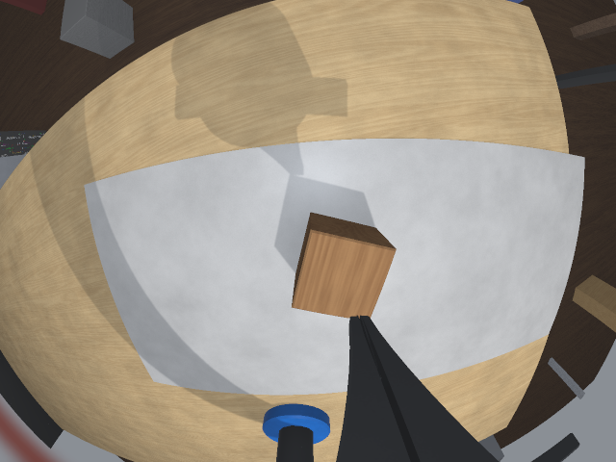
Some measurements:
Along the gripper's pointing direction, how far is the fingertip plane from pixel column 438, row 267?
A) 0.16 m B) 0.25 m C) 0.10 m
C) 0.10 m
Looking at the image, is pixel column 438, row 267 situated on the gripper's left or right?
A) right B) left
A) right
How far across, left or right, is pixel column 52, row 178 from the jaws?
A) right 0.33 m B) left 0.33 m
B) left 0.33 m
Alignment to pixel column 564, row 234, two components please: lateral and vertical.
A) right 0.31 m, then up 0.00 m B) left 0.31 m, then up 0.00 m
A) right 0.31 m, then up 0.00 m
